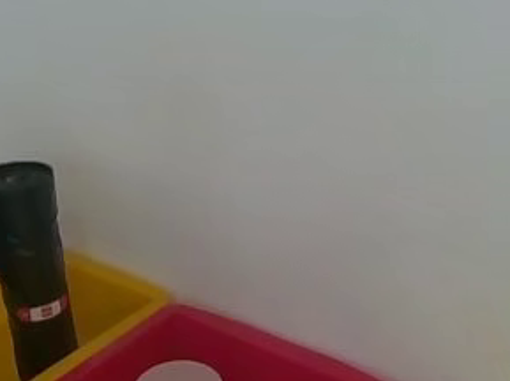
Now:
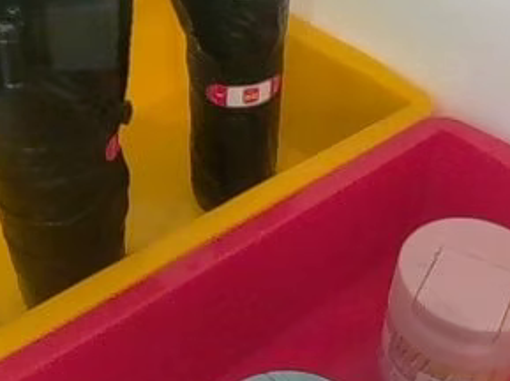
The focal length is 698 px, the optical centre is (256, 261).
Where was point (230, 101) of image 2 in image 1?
[33, 317]
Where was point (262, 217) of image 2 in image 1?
out of view
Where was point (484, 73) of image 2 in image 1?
[193, 274]
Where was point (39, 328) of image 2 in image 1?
out of view
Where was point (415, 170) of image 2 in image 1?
[160, 340]
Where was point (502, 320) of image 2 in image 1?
out of view
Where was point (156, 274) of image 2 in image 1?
out of view
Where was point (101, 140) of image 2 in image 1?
out of view
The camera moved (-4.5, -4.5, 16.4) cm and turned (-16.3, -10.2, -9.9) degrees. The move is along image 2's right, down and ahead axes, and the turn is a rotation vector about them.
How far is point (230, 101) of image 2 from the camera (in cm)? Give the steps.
Match in image 1: (33, 317)
Lens distortion: small
Corrected for the turn = (33, 317) rotated by (16.3, 10.2, 9.9) degrees = (171, 90)
Parallax in x = 171 − 230 = -59 px
Pixels from centre = 171 − 256 = -85 px
Depth = (focal length × move right − pixels from centre × move ahead) / parallax = (698 × (-4.5) − (-85) × 16.4) / (-59) = (-3141 − (-1394)) / (-59) = -1747 / (-59) = 29.6 cm
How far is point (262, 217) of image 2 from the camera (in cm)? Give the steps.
Match in image 1: out of view, so can't triangulate
Depth by eye ≈ 25.2 cm
